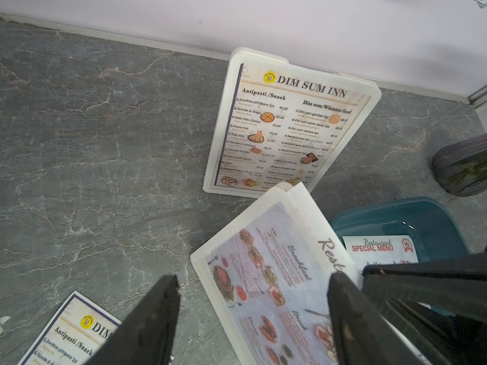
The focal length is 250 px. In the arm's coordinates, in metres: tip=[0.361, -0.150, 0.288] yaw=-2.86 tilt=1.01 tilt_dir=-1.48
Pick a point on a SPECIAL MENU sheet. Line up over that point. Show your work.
SPECIAL MENU sheet: pixel (327, 232)
Going straight down, the gripper lands at: (189, 295)
Offset right in the image: about 0.065 m
Offset up in the image: about 0.032 m
Image right, in the arm's axes = (cos(yaw), sin(yaw)) = (cos(-2.86), sin(-2.86)) = (-0.961, -0.278)
Image up, in the arm's axes = (-sin(yaw), cos(yaw)) = (0.278, -0.961)
Move = offset right * image right + offset up * image up = 0.065 * (-0.961, -0.278) + 0.032 * (0.278, -0.961) = (-0.054, -0.049) m
Target = tip + move = (0.361, -0.150) + (-0.054, -0.049) = (0.307, -0.199) m
Distance to move = sqrt((-0.054)^2 + (-0.049)^2) = 0.073 m
Lined up already (within 0.02 m)? 0.073 >= 0.02, so no
